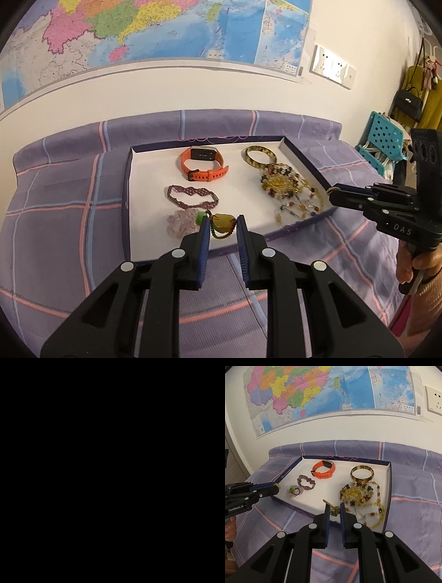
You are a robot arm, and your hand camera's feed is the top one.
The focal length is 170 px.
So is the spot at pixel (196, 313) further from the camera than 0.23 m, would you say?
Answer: No.
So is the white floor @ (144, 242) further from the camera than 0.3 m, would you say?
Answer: No.
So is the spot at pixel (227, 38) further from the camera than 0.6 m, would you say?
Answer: No.
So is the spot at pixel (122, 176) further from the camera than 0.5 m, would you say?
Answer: No.
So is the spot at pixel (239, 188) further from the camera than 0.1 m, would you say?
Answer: Yes.
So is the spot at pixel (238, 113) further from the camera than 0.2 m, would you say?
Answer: Yes.
